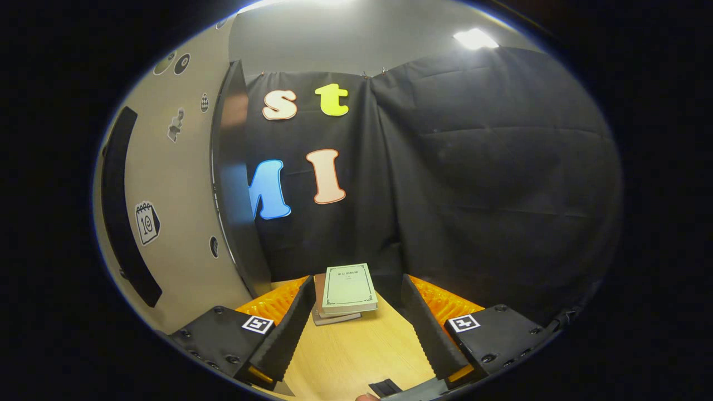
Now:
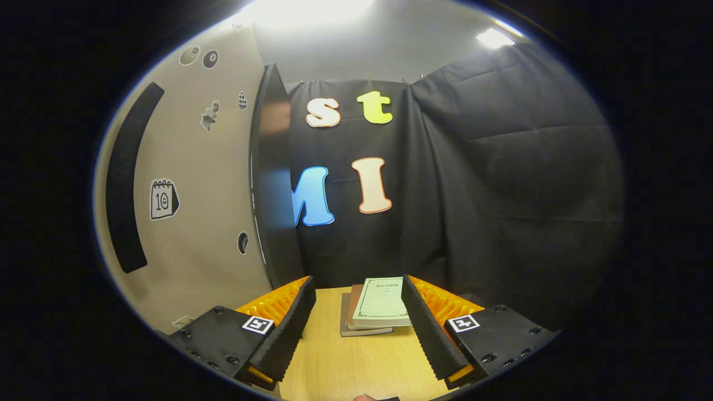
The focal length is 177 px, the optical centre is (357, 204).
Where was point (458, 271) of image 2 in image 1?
[413, 256]
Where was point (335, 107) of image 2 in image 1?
[292, 99]
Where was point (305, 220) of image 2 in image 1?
[262, 214]
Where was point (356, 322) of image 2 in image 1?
[326, 310]
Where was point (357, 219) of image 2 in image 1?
[313, 210]
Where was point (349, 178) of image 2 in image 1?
[304, 170]
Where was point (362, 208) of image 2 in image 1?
[317, 199]
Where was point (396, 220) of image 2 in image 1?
[350, 209]
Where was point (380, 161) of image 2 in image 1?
[334, 153]
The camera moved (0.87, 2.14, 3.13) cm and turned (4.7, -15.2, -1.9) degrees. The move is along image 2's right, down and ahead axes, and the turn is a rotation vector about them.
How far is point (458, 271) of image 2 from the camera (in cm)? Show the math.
In image 1: (413, 256)
Lens distortion: too large to triangulate
Estimated depth: about 69.0 cm
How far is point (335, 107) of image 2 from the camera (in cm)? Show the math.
In image 1: (292, 99)
Lens distortion: too large to triangulate
Estimated depth: about 85.5 cm
